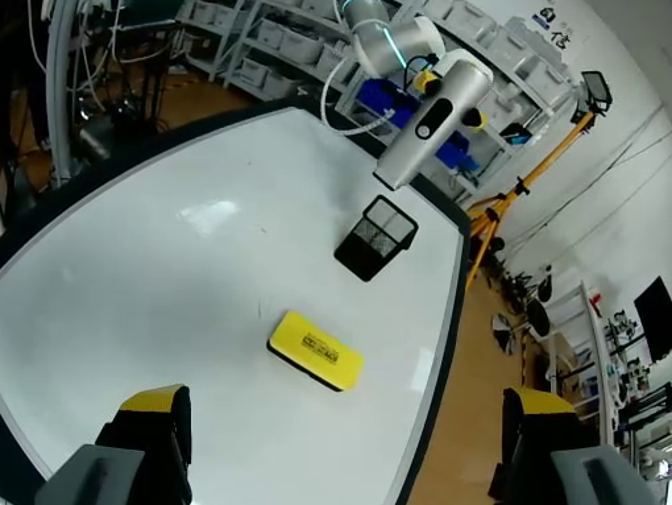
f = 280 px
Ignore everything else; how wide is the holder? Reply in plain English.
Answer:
In reality, the holder is 7.2 cm wide.
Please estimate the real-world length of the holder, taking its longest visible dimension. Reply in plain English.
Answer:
The length of the holder is about 12.0 cm.
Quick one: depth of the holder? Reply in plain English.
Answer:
The image puts the holder at a depth of 38.1 cm.
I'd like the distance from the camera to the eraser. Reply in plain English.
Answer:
The estimated depth of the eraser from the camera is 30.5 cm.
